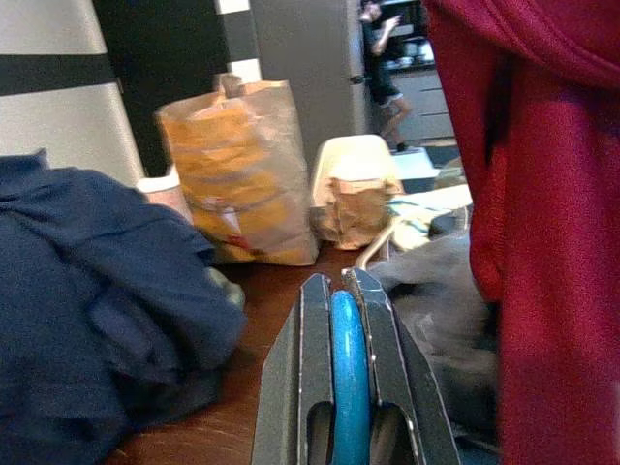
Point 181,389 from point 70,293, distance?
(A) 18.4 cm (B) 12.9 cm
B
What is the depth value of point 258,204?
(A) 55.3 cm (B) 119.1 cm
A
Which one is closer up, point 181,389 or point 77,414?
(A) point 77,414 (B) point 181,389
A
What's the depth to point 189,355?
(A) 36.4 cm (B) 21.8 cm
A
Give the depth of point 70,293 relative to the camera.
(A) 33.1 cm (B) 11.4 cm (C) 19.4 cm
A
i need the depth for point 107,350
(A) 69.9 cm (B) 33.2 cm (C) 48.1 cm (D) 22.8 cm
B
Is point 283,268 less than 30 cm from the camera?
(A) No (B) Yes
A
